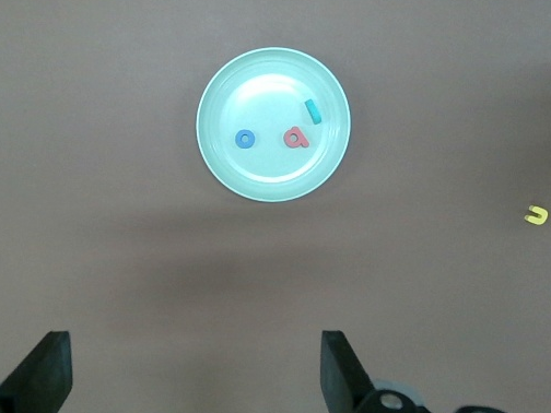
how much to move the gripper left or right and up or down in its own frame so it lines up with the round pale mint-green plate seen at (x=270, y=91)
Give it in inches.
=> Go 3 inches right and 6 inches up.
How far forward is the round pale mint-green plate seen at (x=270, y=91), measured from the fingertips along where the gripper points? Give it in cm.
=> Still 40 centimetres.
